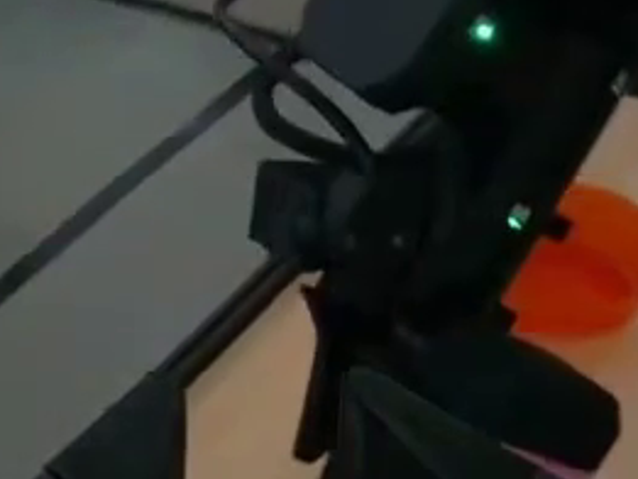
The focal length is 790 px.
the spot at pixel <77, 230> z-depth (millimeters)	1794
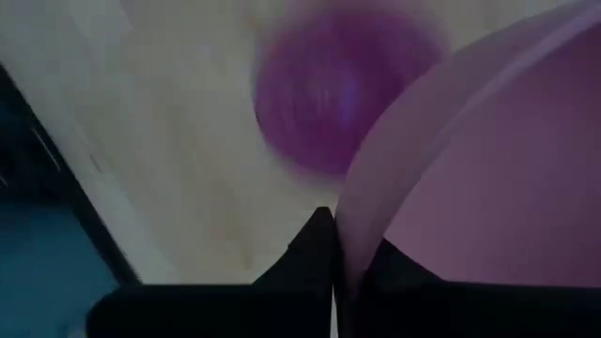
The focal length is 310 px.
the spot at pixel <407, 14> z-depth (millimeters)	219
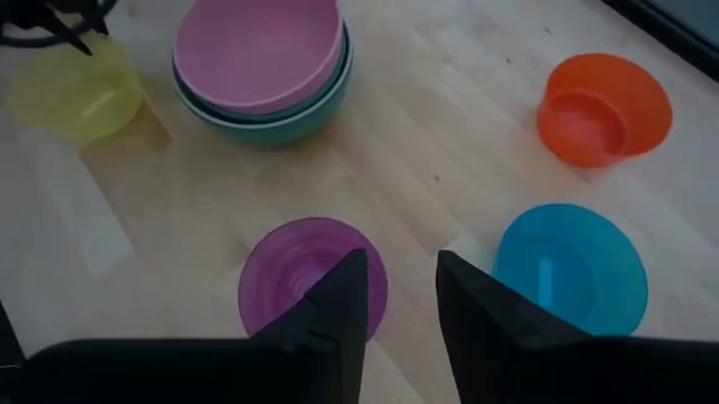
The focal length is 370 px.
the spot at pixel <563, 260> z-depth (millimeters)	332
